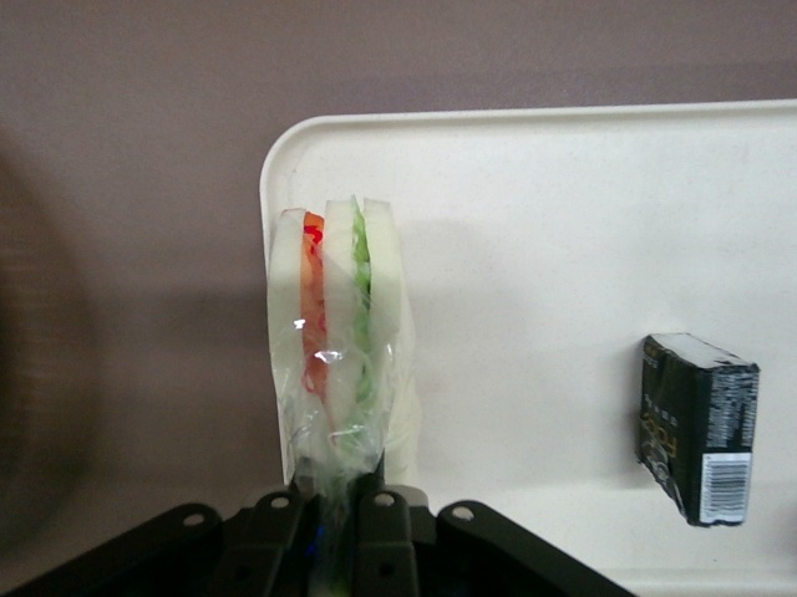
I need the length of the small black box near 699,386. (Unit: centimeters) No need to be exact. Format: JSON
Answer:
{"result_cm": 8}
